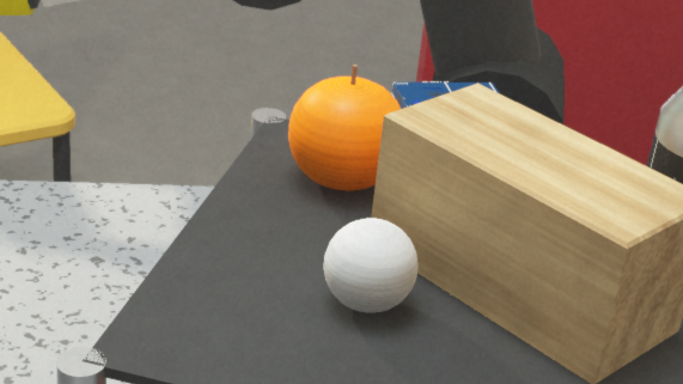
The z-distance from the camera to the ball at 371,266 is 52.0cm.
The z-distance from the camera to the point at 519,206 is 51.4cm.
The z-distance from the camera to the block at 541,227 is 50.9cm.
